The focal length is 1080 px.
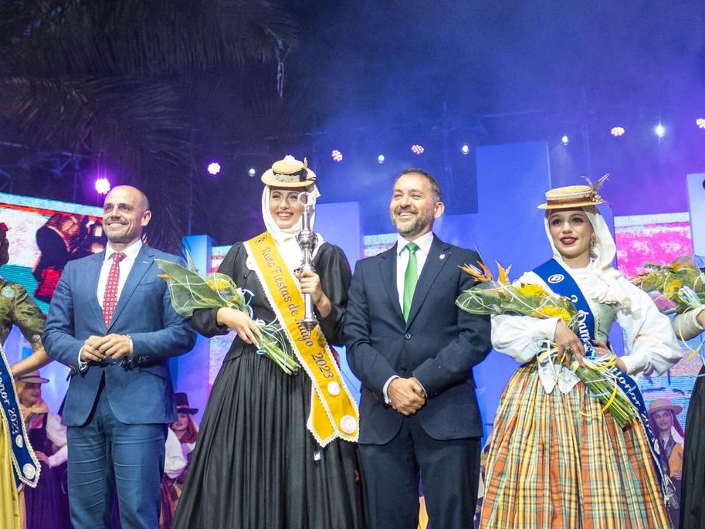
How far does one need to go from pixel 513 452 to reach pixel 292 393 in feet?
3.00

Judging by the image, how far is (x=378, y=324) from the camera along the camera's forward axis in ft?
14.7

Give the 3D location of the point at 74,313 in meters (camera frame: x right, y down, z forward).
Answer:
(-1.30, 0.23, 4.99)

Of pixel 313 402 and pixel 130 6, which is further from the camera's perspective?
pixel 130 6

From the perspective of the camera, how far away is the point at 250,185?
55.0ft

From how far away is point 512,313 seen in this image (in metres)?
4.16

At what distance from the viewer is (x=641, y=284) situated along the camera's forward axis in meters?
4.53

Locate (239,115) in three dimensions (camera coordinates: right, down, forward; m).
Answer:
(-1.68, -2.22, 15.91)

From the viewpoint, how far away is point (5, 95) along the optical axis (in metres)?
9.87

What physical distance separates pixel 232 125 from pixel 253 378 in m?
12.1

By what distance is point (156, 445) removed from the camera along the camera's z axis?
15.5 ft

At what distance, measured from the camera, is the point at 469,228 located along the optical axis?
50.2ft

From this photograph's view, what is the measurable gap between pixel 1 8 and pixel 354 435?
263 inches

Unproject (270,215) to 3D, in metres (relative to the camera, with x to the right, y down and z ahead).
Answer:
(-0.37, -0.22, 4.79)

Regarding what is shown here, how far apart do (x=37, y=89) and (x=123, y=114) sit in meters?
1.01

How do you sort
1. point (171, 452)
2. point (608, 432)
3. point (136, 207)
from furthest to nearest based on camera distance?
point (171, 452) → point (136, 207) → point (608, 432)

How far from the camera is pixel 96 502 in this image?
4718 millimetres

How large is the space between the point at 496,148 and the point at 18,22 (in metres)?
7.35

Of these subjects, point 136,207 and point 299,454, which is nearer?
point 299,454

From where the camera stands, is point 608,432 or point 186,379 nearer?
point 608,432

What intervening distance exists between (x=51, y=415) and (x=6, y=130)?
284 inches

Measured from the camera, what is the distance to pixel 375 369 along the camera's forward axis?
14.1ft

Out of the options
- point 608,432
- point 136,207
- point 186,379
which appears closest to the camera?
point 608,432
